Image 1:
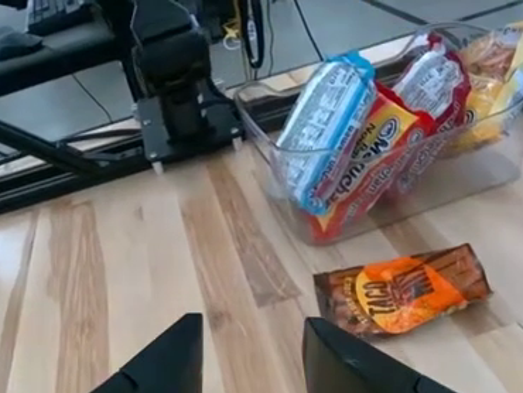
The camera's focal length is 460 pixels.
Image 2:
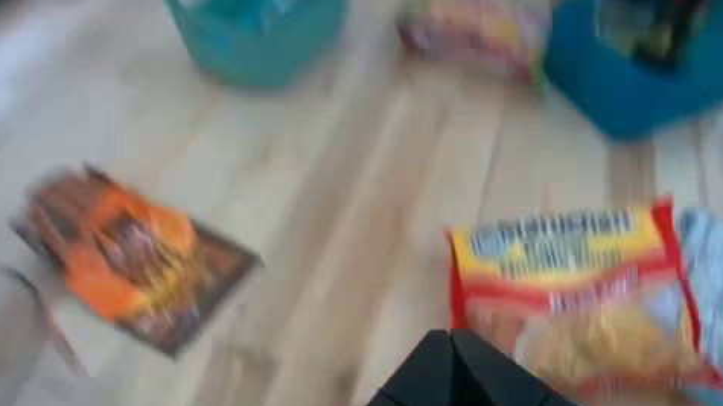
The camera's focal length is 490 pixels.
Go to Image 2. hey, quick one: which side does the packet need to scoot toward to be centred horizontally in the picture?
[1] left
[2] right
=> 1
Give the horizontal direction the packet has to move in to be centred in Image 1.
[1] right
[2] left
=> 2
